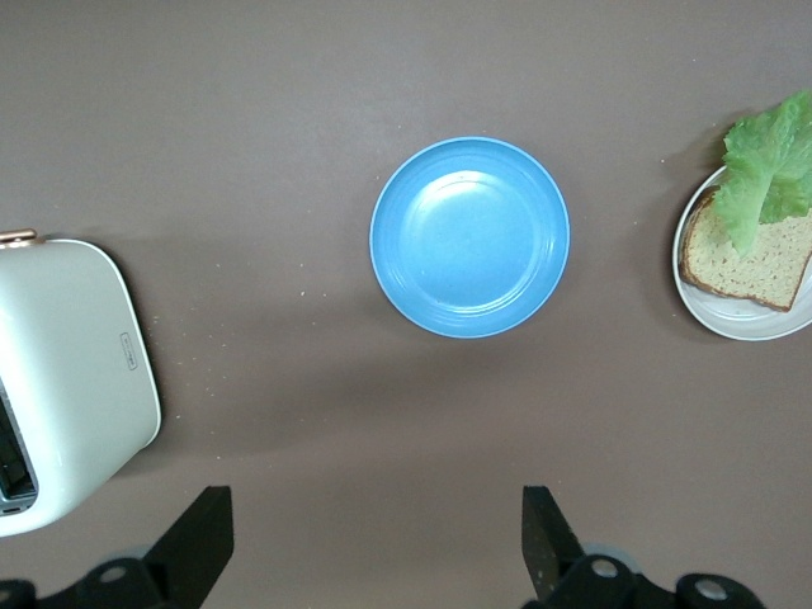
Shift needed to aim at the blue plate near <470, 234>, excluding any forward motion, in cm? No need to be exact.
Answer:
Right 7 cm, then up 11 cm.
What's the approach-axis offset to the white toaster near <80, 411> from the fingertips, in cm? No need to be exact.
Answer:
23 cm.
Would lining up on the white toaster near <80, 411> mean heading right?
Answer:
No.
